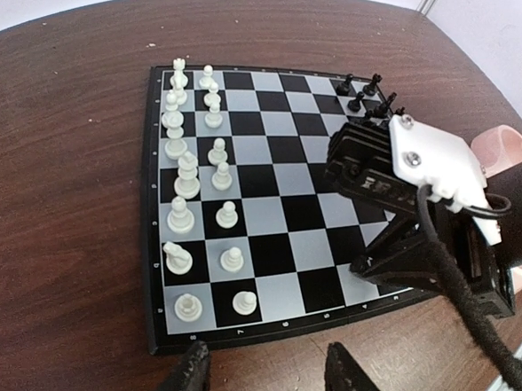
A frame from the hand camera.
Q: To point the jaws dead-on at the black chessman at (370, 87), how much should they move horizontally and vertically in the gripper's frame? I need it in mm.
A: right by 124 mm, up by 77 mm
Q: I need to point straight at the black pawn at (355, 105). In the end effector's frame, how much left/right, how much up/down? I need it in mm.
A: right by 96 mm, up by 56 mm
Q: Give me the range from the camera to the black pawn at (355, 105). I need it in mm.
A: 312 mm
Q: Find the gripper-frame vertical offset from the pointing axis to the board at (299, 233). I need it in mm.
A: down by 30 mm
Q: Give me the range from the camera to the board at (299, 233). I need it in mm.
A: 229 mm
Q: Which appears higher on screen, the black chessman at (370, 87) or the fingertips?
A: the black chessman at (370, 87)
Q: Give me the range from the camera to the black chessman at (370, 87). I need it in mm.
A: 332 mm
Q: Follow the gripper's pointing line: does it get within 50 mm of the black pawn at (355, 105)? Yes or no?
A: no
